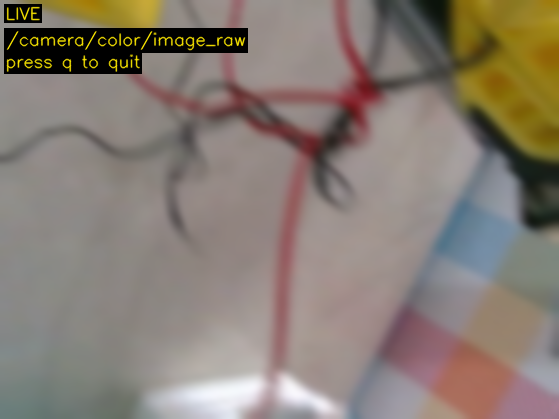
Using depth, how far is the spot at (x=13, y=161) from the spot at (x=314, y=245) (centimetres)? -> Measured in 3D, the distance from the spot at (x=13, y=161) to the spot at (x=314, y=245) is 29.8 cm.
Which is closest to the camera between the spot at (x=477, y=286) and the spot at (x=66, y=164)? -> Between the spot at (x=477, y=286) and the spot at (x=66, y=164), the one that comes first in depth is the spot at (x=66, y=164).
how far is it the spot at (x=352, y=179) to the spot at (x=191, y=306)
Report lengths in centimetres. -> A straight line from the spot at (x=352, y=179) to the spot at (x=191, y=306) would be 19.6 cm long.
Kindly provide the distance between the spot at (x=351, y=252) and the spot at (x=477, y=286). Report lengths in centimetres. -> The distance of the spot at (x=351, y=252) from the spot at (x=477, y=286) is about 26.3 cm.
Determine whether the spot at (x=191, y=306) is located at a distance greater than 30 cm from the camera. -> Yes.
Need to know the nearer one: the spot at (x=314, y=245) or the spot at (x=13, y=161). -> Comparing the spot at (x=314, y=245) and the spot at (x=13, y=161), the smaller distance from the camera belongs to the spot at (x=13, y=161).
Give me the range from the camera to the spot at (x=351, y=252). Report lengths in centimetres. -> From the viewpoint of this photo, the spot at (x=351, y=252) is 60.5 cm away.
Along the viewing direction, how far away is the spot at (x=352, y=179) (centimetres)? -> In this image, the depth of the spot at (x=352, y=179) is roughly 54.9 cm.
